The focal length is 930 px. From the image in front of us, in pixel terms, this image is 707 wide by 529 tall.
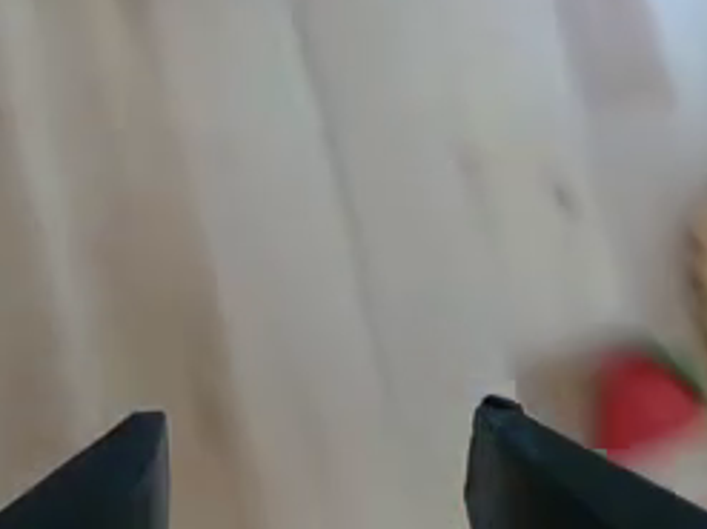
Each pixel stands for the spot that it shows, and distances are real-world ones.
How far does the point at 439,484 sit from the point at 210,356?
0.079m

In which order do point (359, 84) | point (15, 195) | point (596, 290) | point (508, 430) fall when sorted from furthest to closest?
point (596, 290)
point (359, 84)
point (15, 195)
point (508, 430)

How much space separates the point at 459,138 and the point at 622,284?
0.239ft

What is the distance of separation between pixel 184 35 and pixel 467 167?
0.320ft

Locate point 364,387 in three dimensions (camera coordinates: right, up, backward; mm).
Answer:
(2, -36, -274)

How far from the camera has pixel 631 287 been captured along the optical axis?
31.8cm

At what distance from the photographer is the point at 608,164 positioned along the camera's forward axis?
1.060ft

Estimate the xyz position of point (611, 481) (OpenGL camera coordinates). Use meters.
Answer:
(0.023, -0.020, -0.086)

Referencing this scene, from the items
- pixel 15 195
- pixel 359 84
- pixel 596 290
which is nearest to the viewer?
pixel 15 195

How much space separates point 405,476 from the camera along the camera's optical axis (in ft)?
0.900

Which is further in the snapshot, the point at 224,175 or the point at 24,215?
the point at 224,175

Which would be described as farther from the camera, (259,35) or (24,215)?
(259,35)

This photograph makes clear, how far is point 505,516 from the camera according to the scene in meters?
0.096

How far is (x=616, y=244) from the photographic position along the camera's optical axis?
12.55 inches

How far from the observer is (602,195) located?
32.0 cm

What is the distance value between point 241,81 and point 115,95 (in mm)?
38

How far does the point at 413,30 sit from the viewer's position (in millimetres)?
301

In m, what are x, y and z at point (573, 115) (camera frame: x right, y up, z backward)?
(0.071, 0.049, -0.320)

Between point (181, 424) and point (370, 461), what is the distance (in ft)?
0.188

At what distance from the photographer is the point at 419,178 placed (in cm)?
29.3

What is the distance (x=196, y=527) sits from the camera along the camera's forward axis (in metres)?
0.247

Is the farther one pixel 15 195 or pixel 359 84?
pixel 359 84
